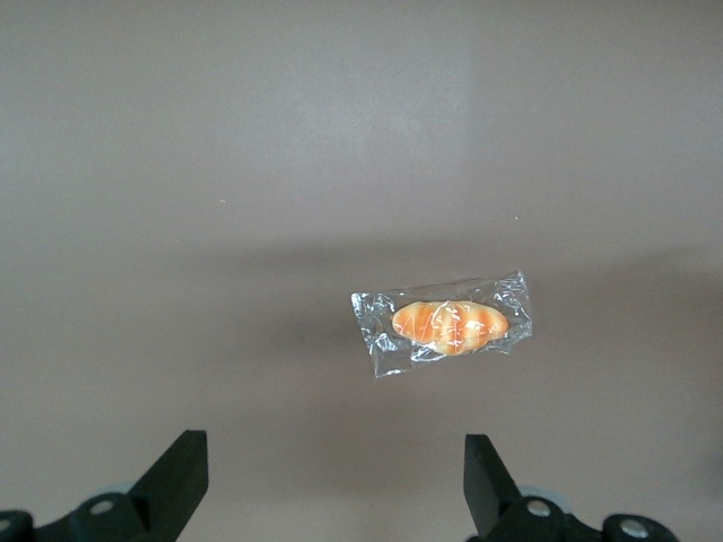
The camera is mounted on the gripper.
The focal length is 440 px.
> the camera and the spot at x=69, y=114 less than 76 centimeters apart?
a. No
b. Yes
b. Yes
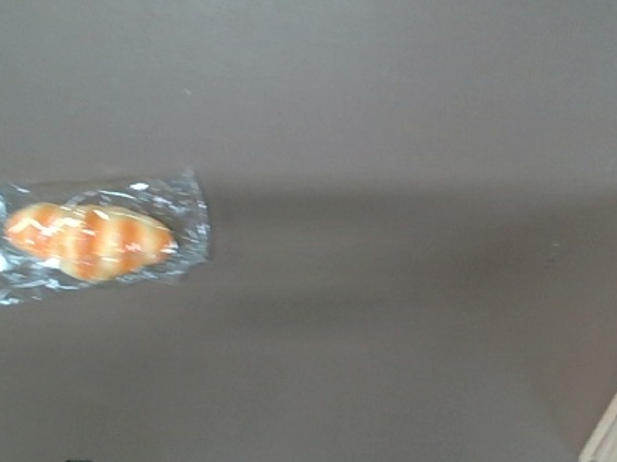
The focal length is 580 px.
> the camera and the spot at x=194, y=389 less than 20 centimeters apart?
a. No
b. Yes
a. No
